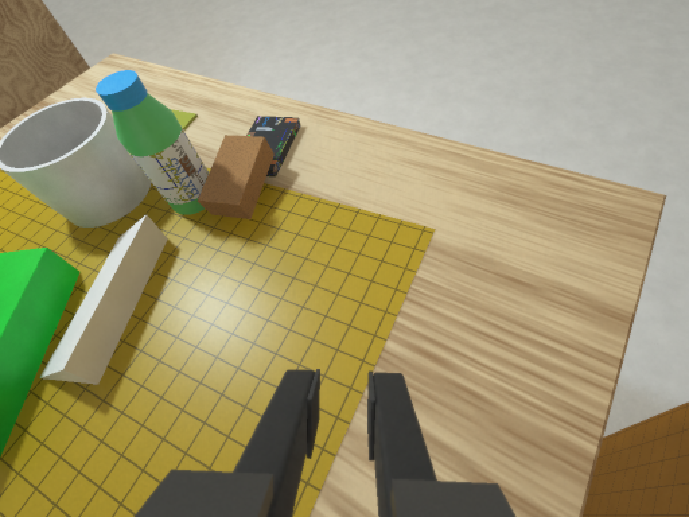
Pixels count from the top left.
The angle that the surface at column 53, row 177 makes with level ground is 88°.
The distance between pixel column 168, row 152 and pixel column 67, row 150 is 6.3 inches.
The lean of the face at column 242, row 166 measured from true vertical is 79°.
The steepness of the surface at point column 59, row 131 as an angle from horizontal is 88°.
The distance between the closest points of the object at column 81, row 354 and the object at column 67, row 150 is 1.0 inches.
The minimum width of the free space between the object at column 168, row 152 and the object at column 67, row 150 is 1.0 inches.
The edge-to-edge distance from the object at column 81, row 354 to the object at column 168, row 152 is 1.1 inches.
